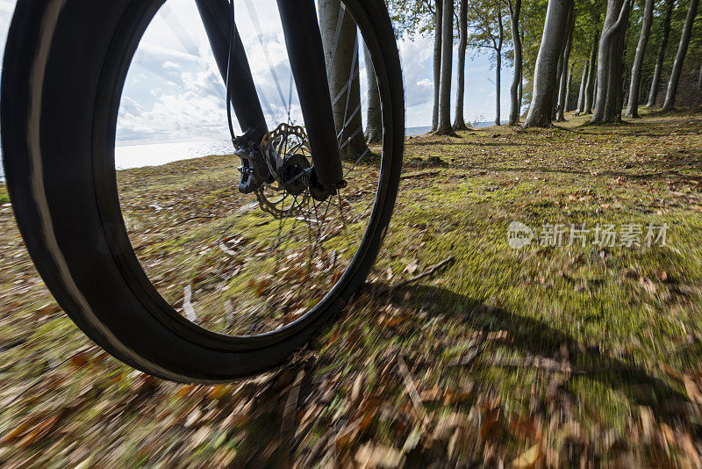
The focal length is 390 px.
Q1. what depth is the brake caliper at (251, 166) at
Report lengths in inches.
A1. 26.9

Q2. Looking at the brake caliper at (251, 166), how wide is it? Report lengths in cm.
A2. 4.8

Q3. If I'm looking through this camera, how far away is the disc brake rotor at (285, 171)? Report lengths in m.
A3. 0.705

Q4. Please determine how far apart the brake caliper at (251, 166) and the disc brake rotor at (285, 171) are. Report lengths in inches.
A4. 2.4

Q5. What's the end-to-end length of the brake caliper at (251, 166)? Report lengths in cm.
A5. 9.1

